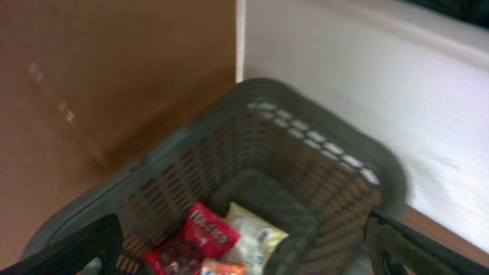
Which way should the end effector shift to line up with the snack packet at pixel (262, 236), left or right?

right

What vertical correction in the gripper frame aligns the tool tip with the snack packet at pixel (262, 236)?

314 millimetres down

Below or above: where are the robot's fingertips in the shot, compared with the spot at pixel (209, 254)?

above

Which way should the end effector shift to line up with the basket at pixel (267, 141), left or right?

right

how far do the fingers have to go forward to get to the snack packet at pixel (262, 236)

280 millimetres

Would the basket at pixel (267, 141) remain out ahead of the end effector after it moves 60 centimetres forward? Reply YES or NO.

NO

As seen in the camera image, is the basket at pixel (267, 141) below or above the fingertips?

above

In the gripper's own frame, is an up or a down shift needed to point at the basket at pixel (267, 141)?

down

